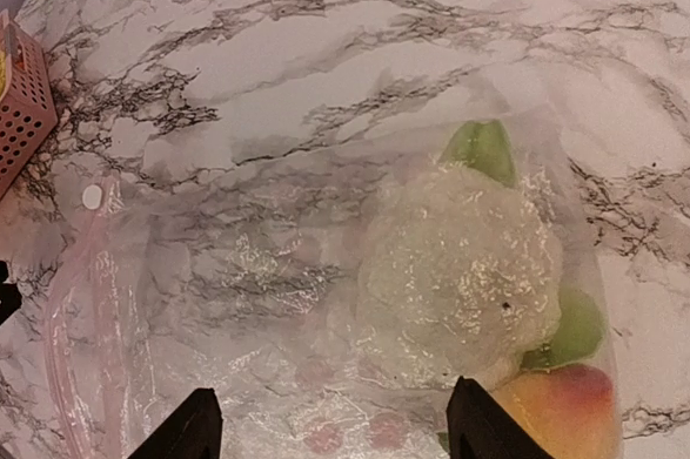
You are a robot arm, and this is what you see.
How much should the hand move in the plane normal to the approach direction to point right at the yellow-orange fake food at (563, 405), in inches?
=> right: 3.9 in; down: 2.0 in
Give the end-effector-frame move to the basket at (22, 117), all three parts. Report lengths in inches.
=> left: 12.5 in; up: 0.7 in; forward: 11.0 in
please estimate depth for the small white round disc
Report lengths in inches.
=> 13.1 in
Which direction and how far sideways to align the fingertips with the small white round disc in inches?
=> left: 8.5 in
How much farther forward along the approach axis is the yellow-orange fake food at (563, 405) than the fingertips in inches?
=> 0.9 in
